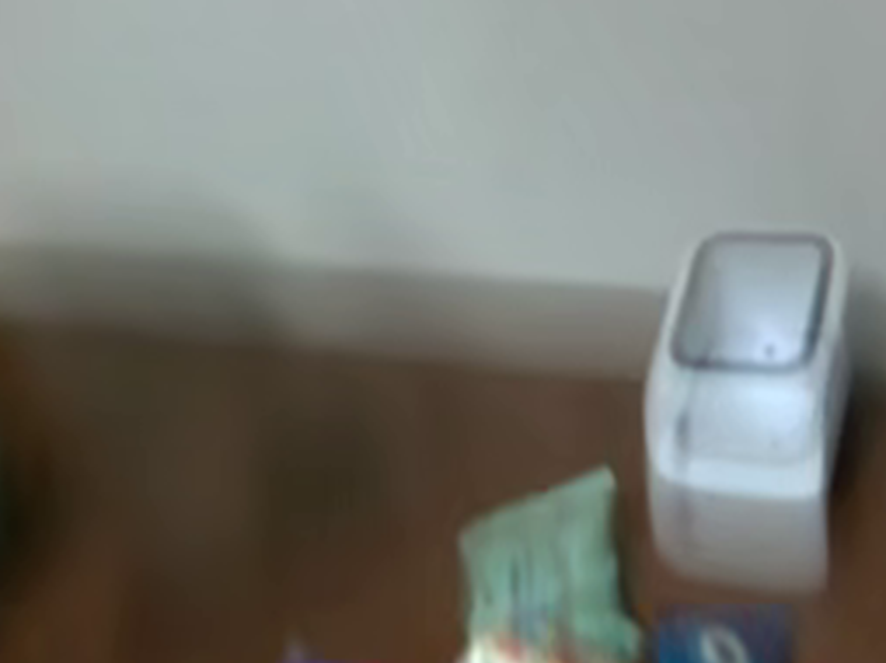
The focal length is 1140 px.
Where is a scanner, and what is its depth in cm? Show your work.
Position in the image: (755, 392)
Endpoints: (724, 580), (764, 233)
Span in pixels = sqrt((764 - 724)^2 + (580 - 233)^2) = 349 px
Real span: about 17.2 cm
Depth = focal length * real span / span in pixels = 1140 * 17.2 / 349 = 56.2 cm
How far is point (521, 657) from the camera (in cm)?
44.2
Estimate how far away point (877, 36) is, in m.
0.549
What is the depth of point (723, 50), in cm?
59.2
